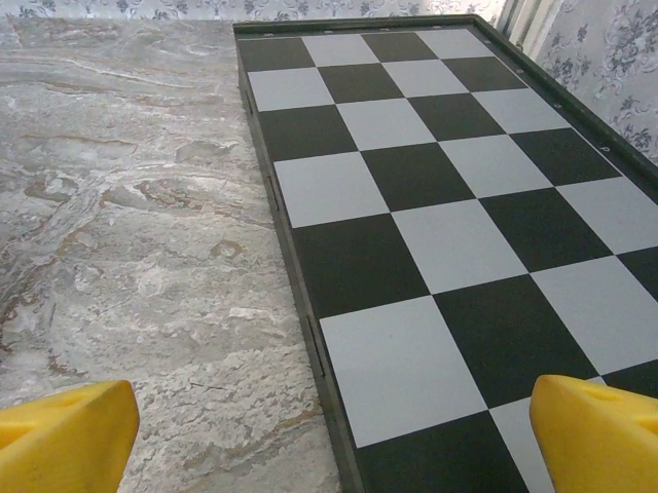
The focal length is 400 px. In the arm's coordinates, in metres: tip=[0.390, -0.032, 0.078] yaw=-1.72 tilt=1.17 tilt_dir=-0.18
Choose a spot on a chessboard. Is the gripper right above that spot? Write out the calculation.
Chessboard: pixel (467, 220)
Spot straight below the gripper: (326, 449)
Offset right in the picture: about 0.056 m
Offset up in the picture: about 0.079 m
Picture right, in the arm's axes = (cos(yaw), sin(yaw)) = (cos(-1.72), sin(-1.72)) = (-0.149, -0.989)
Picture up, in the arm's axes = (-sin(yaw), cos(yaw)) = (0.989, -0.149)
Move = offset right * picture right + offset up * picture up = 0.056 * (-0.149, -0.989) + 0.079 * (0.989, -0.149) = (0.070, -0.067) m
Goal = tip + move = (0.390, -0.032) + (0.070, -0.067) = (0.460, -0.099) m
Distance to move = sqrt(0.070^2 + (-0.067)^2) = 0.097 m
Lined up (within 0.02 m)? 0.097 >= 0.02, so no
